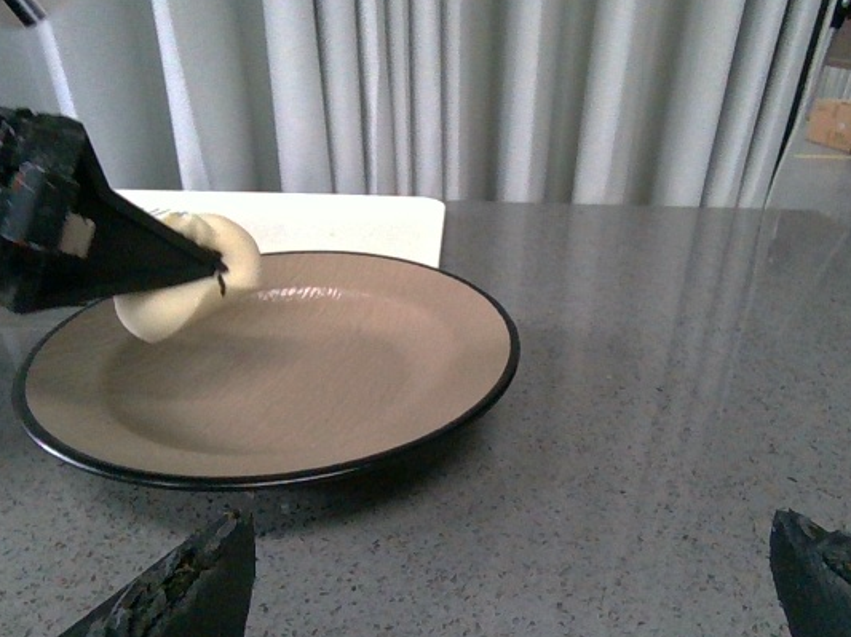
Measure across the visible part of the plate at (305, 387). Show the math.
Physical size ≈ 21.1 cm
Edges: (15, 407), (518, 335)
Size in pixels = √((518 − 15)² + (407 − 335)²) = 508 px
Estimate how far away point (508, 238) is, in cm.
60.7
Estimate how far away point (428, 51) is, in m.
0.633
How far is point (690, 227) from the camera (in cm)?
64.8
